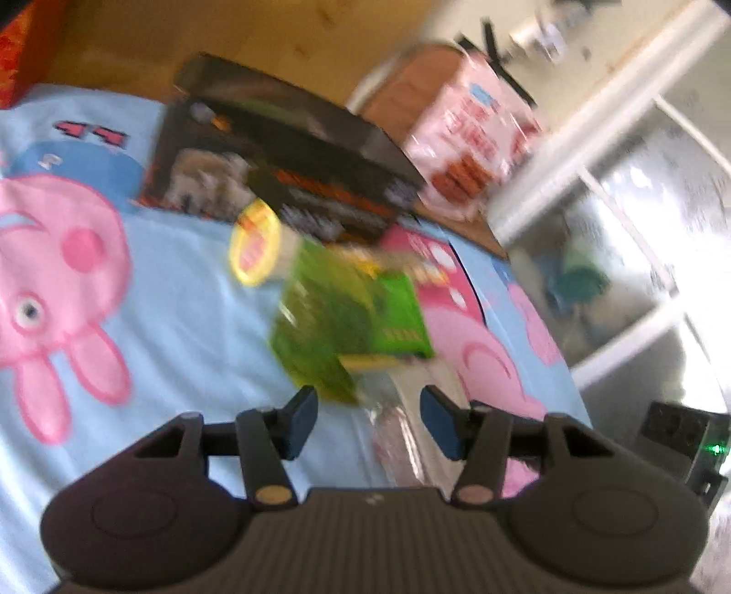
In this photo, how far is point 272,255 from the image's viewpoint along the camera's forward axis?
0.18 meters

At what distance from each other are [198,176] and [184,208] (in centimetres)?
2.7

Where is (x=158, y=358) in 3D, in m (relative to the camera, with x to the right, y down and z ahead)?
(-0.101, 0.020, 0.137)

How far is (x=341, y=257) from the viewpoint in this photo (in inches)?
8.49

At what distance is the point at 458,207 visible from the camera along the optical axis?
19.79 inches

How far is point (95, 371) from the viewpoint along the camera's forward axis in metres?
0.11

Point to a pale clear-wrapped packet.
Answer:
(402, 411)

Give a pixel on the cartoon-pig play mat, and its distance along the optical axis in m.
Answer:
(182, 292), 0.165 m

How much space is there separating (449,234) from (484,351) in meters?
0.20

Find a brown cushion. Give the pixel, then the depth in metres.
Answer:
(406,92), 0.403 metres

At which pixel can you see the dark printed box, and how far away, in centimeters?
[283, 178], 20.4 centimeters

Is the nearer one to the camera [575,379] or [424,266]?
[424,266]

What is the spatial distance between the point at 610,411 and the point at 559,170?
489 mm

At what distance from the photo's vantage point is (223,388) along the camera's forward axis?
0.493ft

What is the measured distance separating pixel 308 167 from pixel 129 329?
14.5 centimetres

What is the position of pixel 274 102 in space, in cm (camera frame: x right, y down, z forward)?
(-8.8, -18.8, 25.0)

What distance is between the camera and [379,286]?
22.6 cm

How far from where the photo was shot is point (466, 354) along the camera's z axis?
30.2 cm

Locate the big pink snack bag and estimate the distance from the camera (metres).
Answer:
(475, 136), 0.400 metres

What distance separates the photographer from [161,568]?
0.04 m

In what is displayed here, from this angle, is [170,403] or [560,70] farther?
[560,70]

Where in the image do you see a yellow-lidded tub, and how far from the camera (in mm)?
[254,244], 188 mm

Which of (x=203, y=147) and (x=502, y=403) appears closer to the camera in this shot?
(x=203, y=147)
